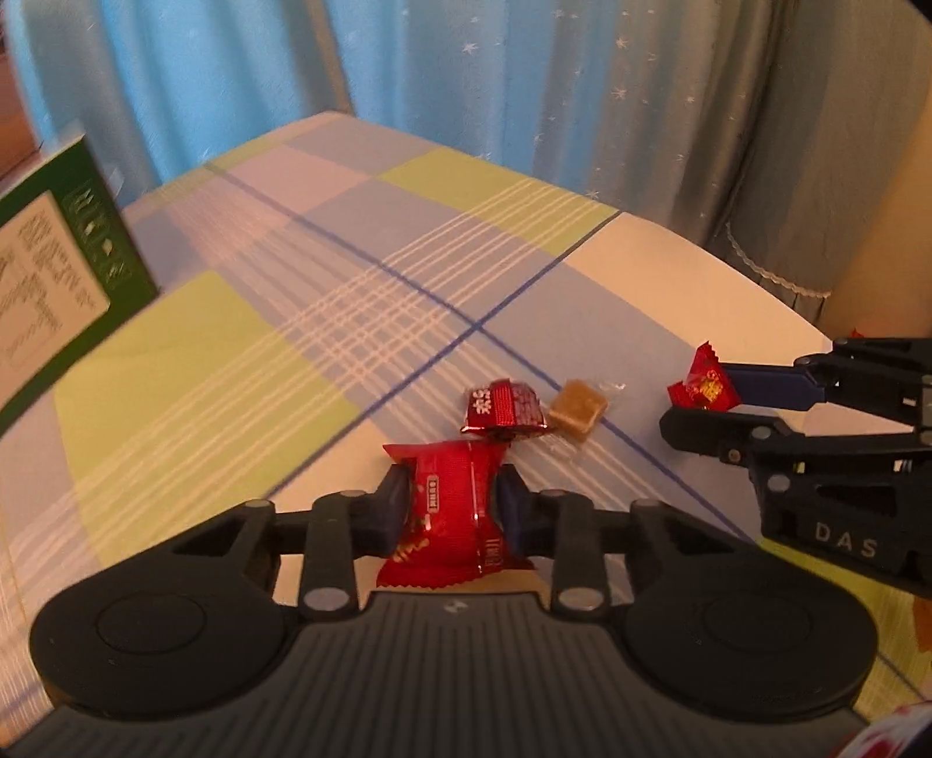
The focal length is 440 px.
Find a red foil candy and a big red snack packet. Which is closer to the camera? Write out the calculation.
Red foil candy: pixel (504, 409), depth ≈ 16.3 cm
Big red snack packet: pixel (446, 513), depth ≈ 12.8 cm
Depths: 12.8 < 16.3
Closer: big red snack packet
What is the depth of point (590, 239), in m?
0.27
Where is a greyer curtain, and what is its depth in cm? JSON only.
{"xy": [728, 117], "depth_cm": 79.4}
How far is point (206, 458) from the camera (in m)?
0.17
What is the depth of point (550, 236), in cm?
27.1
